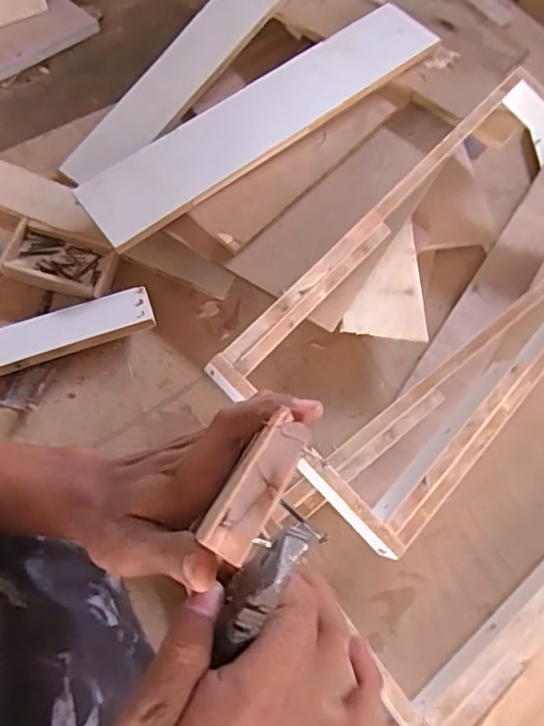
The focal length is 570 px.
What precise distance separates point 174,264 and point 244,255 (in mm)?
113

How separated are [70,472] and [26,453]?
0.129ft

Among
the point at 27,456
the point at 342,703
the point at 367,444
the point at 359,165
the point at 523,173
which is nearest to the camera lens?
the point at 342,703

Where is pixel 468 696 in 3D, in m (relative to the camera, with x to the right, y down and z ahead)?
(0.194, 0.325, 0.630)

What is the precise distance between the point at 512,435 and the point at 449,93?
49.7cm

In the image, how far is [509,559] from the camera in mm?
732

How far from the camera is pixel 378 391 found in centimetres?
77.4

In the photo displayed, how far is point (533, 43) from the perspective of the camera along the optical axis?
3.327 feet

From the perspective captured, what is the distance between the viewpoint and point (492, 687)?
633mm

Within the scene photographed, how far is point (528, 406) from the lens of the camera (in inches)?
31.27

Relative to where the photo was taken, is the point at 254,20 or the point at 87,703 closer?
the point at 87,703

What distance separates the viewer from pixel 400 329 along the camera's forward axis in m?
0.74

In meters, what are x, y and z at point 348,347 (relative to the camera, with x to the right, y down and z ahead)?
(0.102, -0.028, 0.786)

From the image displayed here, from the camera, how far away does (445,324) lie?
81.0 cm

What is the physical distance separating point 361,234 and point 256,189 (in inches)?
7.13

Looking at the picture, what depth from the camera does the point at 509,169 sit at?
889mm

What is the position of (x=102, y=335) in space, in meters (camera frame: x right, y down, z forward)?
(-0.218, -0.040, 0.713)

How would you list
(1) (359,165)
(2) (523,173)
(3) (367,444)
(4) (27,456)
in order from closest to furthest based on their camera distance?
(4) (27,456) → (3) (367,444) → (1) (359,165) → (2) (523,173)

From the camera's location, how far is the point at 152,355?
0.75 meters

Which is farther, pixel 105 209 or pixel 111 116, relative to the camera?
pixel 111 116

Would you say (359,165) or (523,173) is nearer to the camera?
(359,165)

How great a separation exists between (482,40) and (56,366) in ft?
2.99

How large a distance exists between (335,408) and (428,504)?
177 mm
